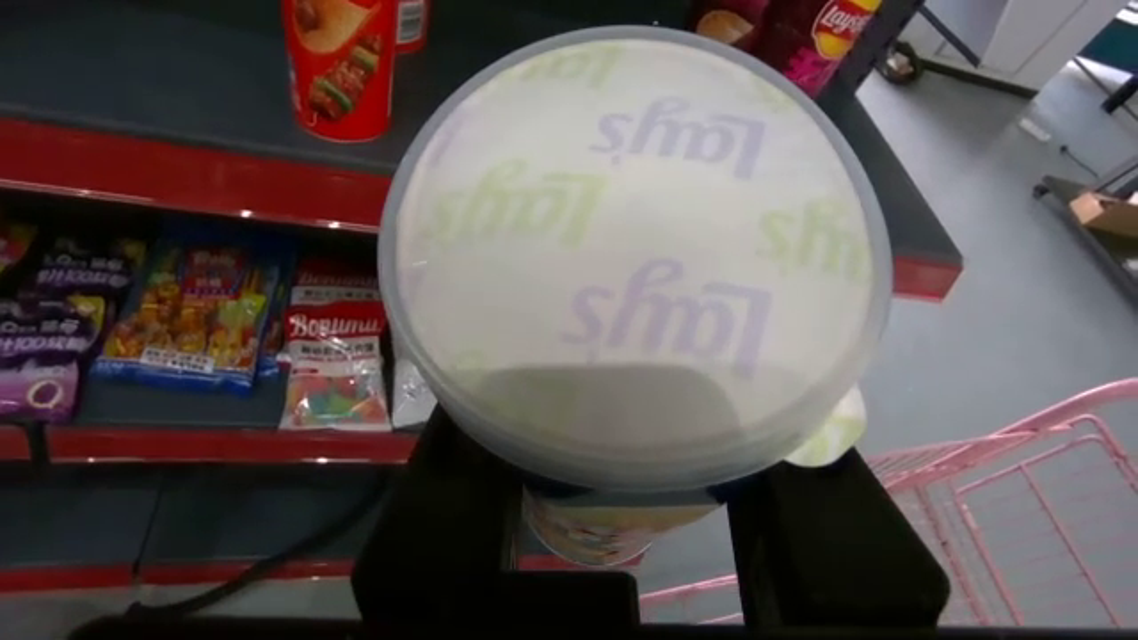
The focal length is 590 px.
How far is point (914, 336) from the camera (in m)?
2.089
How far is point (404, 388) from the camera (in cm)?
76.0
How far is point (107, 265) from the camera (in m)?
0.731
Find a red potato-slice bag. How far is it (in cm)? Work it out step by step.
Location: (333, 400)
Edges: (336, 303), (336, 429)
Apparent span = 429 - 303 = 126 px
Real span: about 16.5 cm
Depth = focal length * real span / apparent span = 590 * 16.5 / 126 = 77.3 cm
